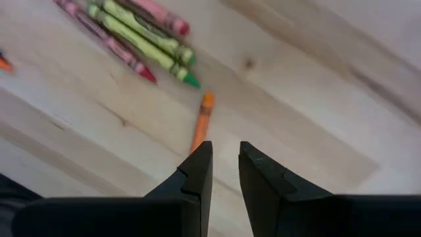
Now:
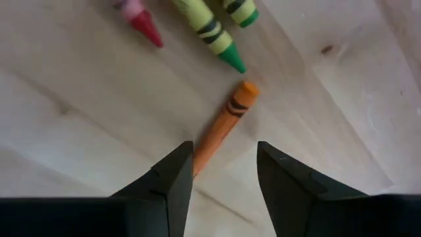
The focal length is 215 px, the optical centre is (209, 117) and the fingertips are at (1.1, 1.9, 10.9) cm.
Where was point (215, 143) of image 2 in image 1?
[202, 134]
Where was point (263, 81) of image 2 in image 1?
[216, 91]
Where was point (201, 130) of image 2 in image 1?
[193, 129]
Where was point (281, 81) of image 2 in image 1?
[228, 89]
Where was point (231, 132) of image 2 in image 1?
[208, 126]
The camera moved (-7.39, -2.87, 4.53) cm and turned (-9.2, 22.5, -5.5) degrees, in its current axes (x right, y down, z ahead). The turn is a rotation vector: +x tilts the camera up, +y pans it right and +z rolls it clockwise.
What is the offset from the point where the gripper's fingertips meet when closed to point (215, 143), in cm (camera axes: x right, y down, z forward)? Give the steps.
Same point in image 1: (202, 134)
Lens distortion: small
Without the rotation = (202, 134) rotated by (9.2, -22.5, 5.5) degrees = (111, 94)
Shift in x = 111 - 215 = -104 px
Pixels from centre = 111 - 209 = -98 px
Depth = (focal length × move right - pixels from centre × move ahead) / shift = (215 × (-7.39) - (-98) × 4.53) / (-104) = (-1588.85 - (-443.94)) / (-104) = -1144.91 / (-104) = 11.0 cm
Right of the camera = (x - centre x) × depth / focal length = (215 - 209) × 11.0 / 215 = 0.3 cm
Down from the camera = (y - centre y) × depth / focal length = (143 - 117) × 11.0 / 215 = 1.3 cm
Offset = (right, down, depth) - fingertips = (0.3, 1.3, 11.0) - (1.1, 1.9, 10.9) = (-0.8, -0.6, 0.1) cm
If I closed now, would that point be between the fingertips? yes
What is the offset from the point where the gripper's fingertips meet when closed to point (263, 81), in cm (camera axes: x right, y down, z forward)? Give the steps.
Same point in image 1: (216, 91)
Lens distortion: small
Without the rotation = (216, 91) rotated by (9.2, -22.5, 5.5) degrees = (131, 48)
Shift in x = 131 - 263 = -132 px
Pixels from centre = 131 - 209 = -78 px
Depth = (focal length × move right - pixels from centre × move ahead) / shift = (215 × (-7.39) - (-78) × 4.53) / (-132) = (-1588.85 - (-353.34)) / (-132) = -1235.51 / (-132) = 9.4 cm
Right of the camera = (x - centre x) × depth / focal length = (263 - 209) × 9.4 / 215 = 2.4 cm
Down from the camera = (y - centre y) × depth / focal length = (81 - 117) × 9.4 / 215 = -1.6 cm
Offset = (right, down, depth) - fingertips = (2.4, -1.6, 9.4) - (1.1, 1.9, 10.9) = (1.3, -3.5, -1.5) cm
If I closed now, would that point be between the fingertips? no
